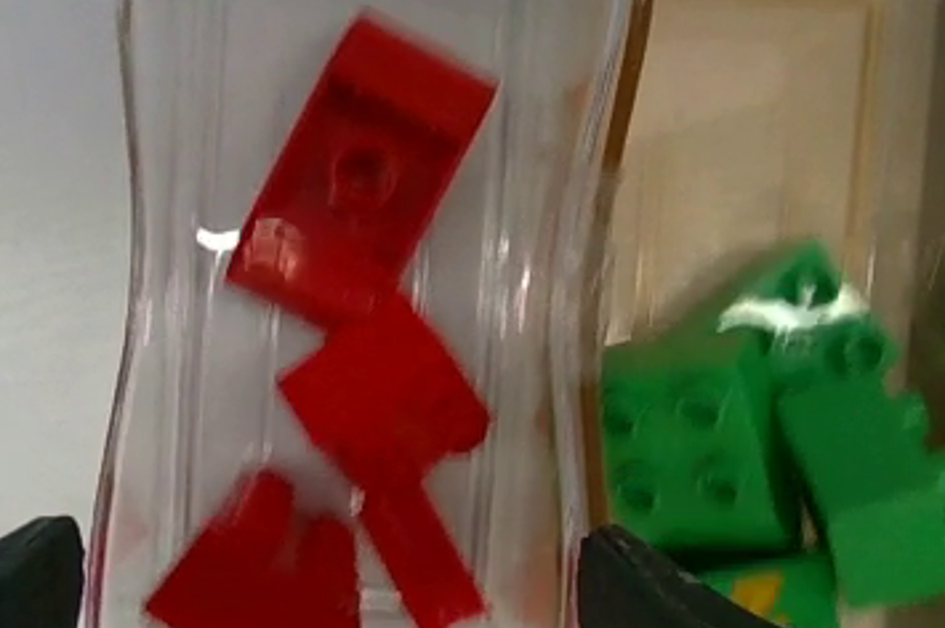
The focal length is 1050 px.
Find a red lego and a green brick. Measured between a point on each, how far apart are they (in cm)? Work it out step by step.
Red lego: pixel (389, 118), depth ≈ 20.0 cm
Green brick: pixel (882, 490), depth ≈ 18.2 cm
Difference in the image plane ≈ 11.1 cm
Depth difference = 20.0 − 18.2 = 1.8 cm
Straight-line distance = √(difference in the image plane² + depth difference²) = √(11.1² + 1.8²) = 11.2 cm
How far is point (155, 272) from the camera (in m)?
0.22
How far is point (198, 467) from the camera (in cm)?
22.6
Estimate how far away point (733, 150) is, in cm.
22.4
